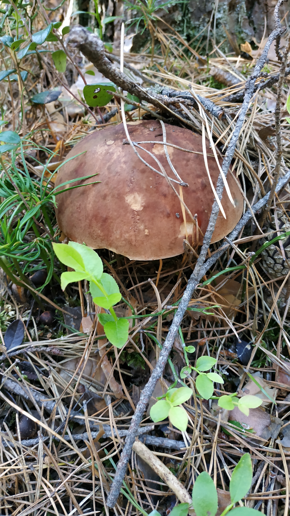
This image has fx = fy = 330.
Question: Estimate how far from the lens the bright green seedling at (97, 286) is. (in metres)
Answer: 0.177 m

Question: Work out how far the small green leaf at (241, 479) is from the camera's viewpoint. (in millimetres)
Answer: 158 mm

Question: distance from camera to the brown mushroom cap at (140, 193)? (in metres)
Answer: 0.217 m

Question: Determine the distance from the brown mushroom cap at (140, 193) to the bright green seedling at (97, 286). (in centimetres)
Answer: 7.4 cm

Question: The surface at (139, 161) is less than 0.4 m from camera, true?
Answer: yep

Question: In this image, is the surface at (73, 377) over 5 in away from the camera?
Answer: yep

